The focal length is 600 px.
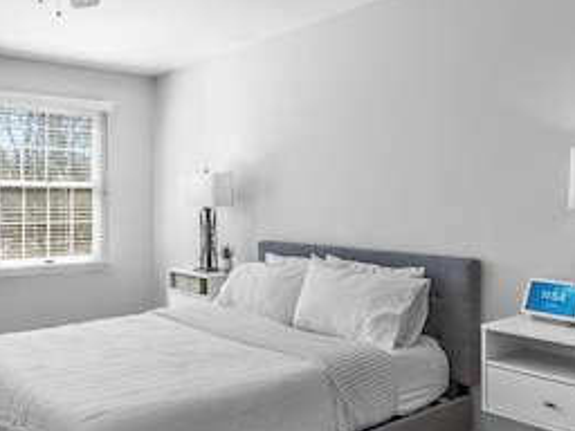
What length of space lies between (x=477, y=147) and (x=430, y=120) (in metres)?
0.35

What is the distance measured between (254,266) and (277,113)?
1267mm

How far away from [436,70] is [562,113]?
770mm

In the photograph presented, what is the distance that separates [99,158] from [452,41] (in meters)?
3.48

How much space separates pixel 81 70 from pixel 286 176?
7.72 feet

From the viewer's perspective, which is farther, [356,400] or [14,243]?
[14,243]

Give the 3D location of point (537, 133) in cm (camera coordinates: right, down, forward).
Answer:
(126, -43, 327)

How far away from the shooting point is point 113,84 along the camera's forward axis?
18.6ft

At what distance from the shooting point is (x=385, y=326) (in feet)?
10.7

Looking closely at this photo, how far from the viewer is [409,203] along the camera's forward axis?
12.5ft

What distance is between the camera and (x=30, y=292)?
5.13 meters

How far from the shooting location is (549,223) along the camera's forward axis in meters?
3.23

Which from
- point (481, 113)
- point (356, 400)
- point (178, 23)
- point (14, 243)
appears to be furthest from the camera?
point (14, 243)

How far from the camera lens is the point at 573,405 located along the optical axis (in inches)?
109

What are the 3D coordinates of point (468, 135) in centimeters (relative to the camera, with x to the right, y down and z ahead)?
(99, -46, 354)

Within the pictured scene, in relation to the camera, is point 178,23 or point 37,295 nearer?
point 178,23

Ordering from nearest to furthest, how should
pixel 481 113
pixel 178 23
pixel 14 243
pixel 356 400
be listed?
pixel 356 400 < pixel 481 113 < pixel 178 23 < pixel 14 243

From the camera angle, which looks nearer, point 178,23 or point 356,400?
point 356,400

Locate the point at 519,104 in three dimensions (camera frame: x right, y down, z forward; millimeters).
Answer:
(1194, -594, 3333)

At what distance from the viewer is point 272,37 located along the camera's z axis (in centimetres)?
470

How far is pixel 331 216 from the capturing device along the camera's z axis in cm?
429

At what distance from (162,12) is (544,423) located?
3.25 m

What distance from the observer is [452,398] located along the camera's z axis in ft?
11.4
